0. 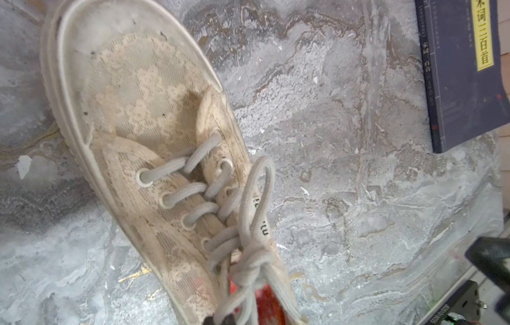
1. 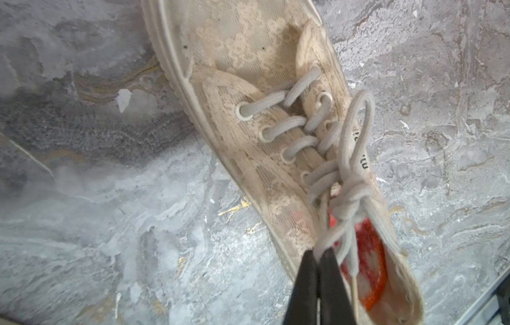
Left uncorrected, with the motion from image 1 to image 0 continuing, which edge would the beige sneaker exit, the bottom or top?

bottom

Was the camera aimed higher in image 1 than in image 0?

no

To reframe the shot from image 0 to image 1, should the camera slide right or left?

left

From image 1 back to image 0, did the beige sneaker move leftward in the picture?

yes

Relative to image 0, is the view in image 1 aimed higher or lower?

lower

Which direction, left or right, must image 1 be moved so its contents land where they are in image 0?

left

